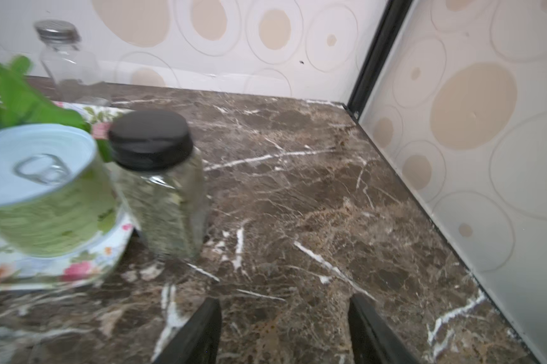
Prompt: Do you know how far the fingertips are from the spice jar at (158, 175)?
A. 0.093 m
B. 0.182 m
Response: A

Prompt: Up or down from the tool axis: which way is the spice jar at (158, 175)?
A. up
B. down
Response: A

